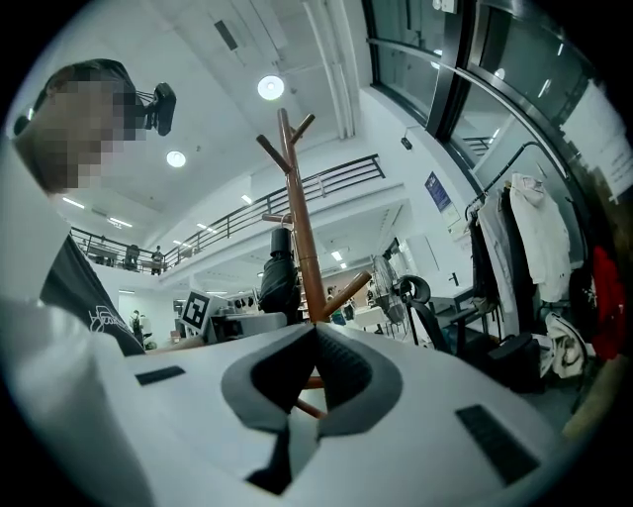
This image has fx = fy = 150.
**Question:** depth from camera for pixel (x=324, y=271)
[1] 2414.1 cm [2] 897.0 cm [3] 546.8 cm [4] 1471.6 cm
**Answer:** [3] 546.8 cm

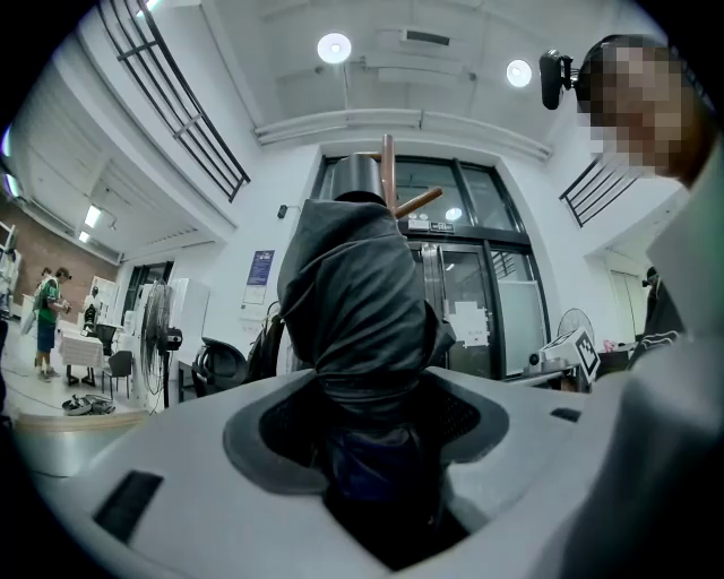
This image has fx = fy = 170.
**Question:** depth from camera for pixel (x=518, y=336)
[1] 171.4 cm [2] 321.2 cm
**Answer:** [1] 171.4 cm

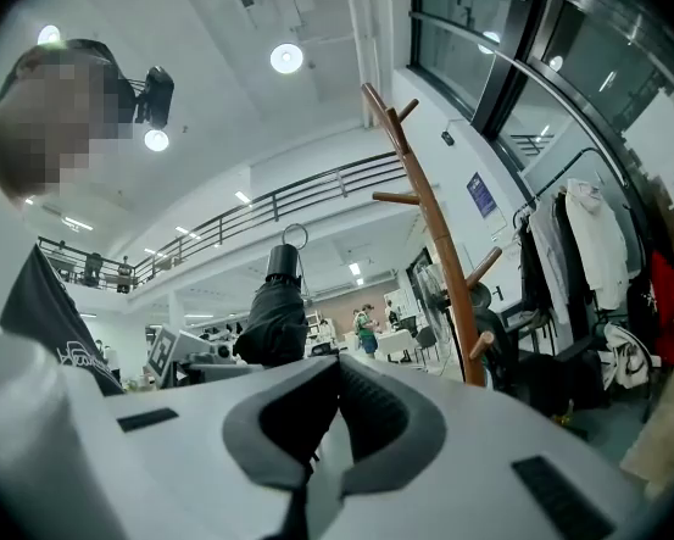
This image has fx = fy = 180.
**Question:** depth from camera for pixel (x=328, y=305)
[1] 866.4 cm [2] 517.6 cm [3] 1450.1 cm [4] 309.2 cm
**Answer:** [2] 517.6 cm

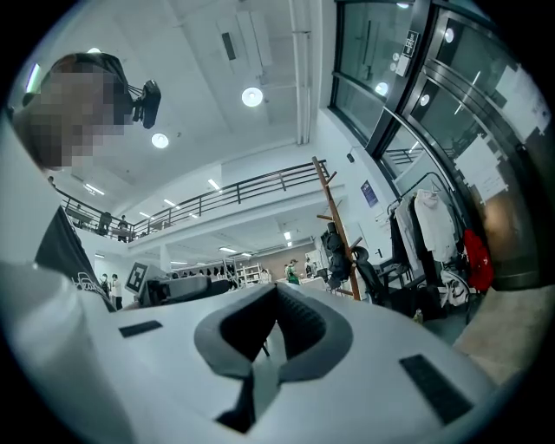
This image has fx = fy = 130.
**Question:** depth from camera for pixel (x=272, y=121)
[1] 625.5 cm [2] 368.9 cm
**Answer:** [2] 368.9 cm

